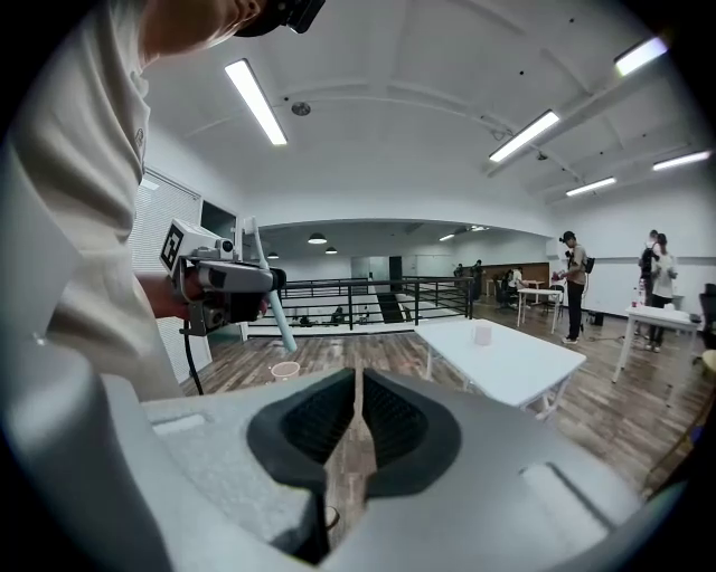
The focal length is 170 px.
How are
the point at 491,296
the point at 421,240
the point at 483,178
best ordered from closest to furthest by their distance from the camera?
the point at 483,178 < the point at 491,296 < the point at 421,240

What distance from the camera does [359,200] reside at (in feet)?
9.01

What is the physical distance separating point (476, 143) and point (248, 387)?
520.8 centimetres

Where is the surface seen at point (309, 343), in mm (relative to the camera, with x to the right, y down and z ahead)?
(-849, 1008, 2627)

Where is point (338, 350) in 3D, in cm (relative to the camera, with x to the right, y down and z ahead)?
(-33.0, 100.4, 238.2)

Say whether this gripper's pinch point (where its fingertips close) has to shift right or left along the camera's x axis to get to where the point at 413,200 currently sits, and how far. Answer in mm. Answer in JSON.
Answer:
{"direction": "right", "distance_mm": 969}

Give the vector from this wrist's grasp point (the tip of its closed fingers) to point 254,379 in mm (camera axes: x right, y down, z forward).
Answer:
(-1198, 1046, 1463)

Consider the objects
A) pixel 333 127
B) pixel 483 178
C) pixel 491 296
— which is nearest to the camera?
pixel 333 127

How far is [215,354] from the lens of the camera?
202.4cm

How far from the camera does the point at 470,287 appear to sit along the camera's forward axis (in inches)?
125.20

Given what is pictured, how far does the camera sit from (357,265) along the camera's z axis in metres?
7.70

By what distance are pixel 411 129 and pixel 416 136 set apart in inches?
7.58

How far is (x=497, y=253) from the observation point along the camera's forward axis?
5.38 m

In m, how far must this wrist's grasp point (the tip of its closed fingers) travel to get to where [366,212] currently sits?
2.96

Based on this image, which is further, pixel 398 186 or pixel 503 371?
pixel 398 186

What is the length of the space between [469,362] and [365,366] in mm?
1541

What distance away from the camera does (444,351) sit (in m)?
0.74

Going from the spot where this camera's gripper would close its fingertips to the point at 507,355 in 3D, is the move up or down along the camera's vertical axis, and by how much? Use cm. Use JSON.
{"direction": "down", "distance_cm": 28.3}

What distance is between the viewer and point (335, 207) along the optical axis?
2735 millimetres

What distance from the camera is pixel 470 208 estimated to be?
2949 millimetres

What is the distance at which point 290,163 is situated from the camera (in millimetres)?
2542

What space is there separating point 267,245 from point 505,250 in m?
9.48

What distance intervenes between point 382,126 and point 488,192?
264.7cm

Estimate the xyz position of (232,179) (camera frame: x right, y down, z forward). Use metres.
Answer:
(-2.450, -1.977, 2.441)

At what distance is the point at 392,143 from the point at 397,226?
4.45 meters

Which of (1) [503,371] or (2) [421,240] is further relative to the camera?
(2) [421,240]
